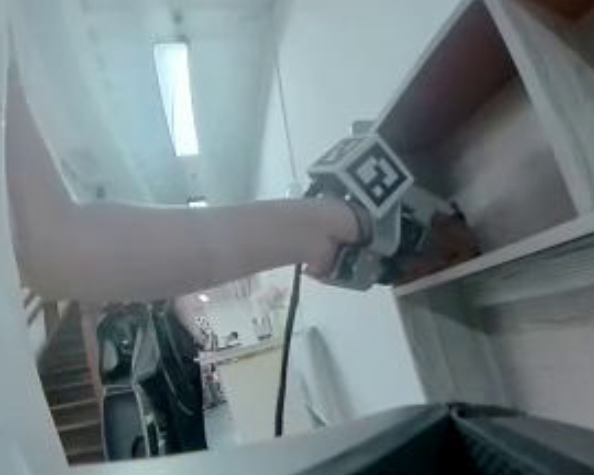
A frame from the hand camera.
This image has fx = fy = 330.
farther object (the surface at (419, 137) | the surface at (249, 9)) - the surface at (249, 9)
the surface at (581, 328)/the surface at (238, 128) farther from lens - the surface at (238, 128)
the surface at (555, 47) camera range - 20 centimeters
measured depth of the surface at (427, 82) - 33 centimeters
